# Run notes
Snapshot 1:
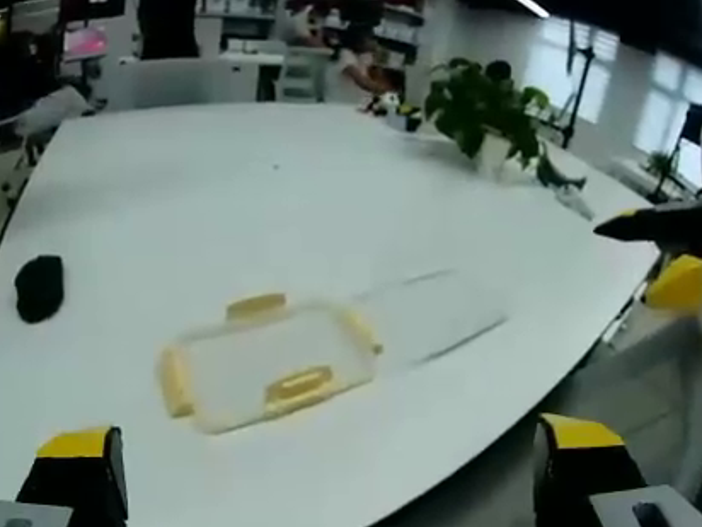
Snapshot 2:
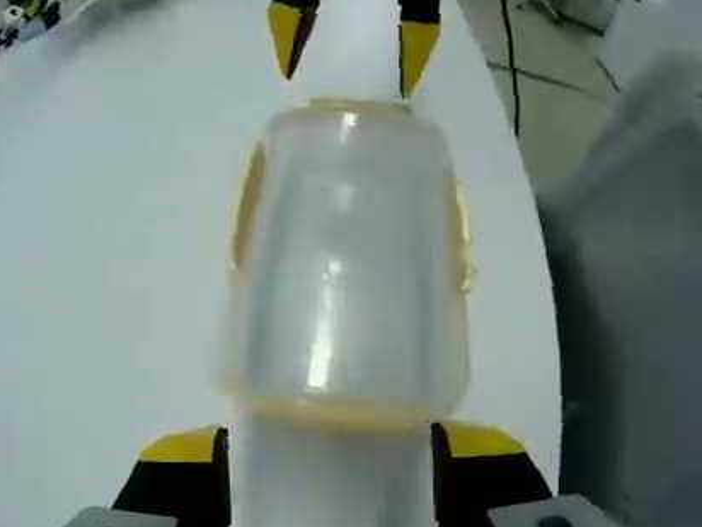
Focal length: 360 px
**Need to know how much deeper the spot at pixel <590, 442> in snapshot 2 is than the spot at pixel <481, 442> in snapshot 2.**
It's 12.2 cm farther away.

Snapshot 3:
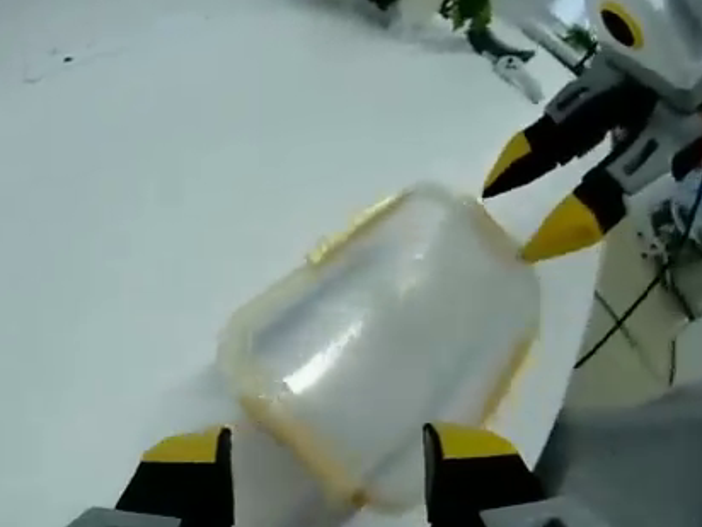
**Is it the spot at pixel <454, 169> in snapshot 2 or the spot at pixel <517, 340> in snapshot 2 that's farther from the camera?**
It's the spot at pixel <454, 169> in snapshot 2.

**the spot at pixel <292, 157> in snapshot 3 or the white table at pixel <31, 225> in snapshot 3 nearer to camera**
That would be the white table at pixel <31, 225> in snapshot 3.

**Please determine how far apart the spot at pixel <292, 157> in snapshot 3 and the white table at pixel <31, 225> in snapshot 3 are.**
The distance is about 21.7 cm.

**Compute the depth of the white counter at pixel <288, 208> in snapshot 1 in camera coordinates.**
The camera is 55.6 cm from the white counter at pixel <288, 208> in snapshot 1.

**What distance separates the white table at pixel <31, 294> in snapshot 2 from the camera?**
Maybe 21.1 cm.

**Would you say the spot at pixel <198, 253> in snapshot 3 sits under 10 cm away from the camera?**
no

